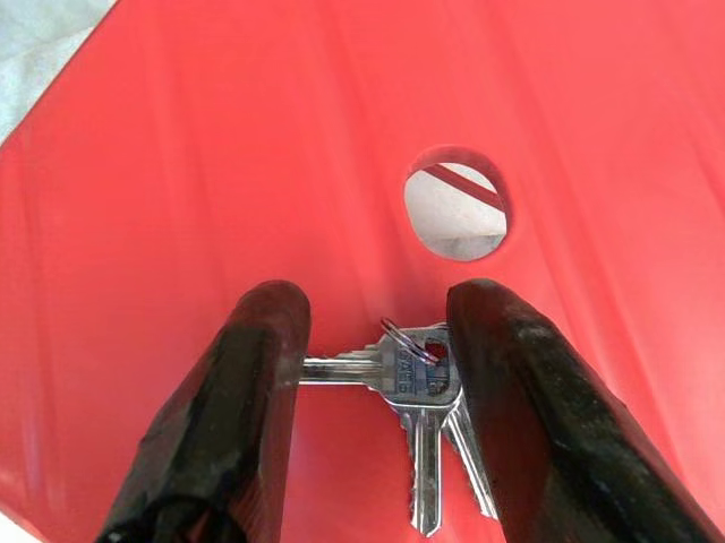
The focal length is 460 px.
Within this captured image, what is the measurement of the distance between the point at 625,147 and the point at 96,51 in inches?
6.26

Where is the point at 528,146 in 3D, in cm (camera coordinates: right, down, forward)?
(4.6, -3.2, 12.4)

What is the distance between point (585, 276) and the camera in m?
0.115

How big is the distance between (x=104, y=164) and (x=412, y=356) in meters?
0.106

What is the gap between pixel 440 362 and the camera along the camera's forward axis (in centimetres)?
11.6

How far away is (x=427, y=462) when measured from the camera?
0.107 metres

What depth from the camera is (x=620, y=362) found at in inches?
4.32

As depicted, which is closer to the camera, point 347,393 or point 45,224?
point 347,393

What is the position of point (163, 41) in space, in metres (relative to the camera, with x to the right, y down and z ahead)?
(-0.061, -0.068, 0.141)

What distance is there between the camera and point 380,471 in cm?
10.6

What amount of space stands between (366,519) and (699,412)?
82 mm

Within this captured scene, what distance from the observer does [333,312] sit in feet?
0.387

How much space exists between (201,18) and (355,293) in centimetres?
10.0

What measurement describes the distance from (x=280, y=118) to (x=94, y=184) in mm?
59

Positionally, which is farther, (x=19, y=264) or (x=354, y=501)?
(x=19, y=264)

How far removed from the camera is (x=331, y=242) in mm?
123

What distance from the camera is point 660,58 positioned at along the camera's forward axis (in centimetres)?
12.8

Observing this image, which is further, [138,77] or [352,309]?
[138,77]

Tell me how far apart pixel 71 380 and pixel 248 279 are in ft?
0.179

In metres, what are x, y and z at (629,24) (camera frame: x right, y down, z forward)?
(0.077, -0.068, 0.130)

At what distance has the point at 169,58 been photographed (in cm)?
14.0
